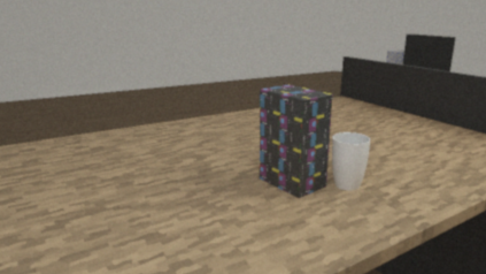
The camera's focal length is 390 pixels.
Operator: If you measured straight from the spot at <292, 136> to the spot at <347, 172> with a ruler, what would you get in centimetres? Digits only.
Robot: 13.6
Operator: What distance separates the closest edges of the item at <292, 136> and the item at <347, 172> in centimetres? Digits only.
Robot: 1.0
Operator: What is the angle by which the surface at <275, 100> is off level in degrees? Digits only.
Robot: 89
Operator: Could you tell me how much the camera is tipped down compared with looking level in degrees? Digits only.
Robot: 18
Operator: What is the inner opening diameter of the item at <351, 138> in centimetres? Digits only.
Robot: 7.1
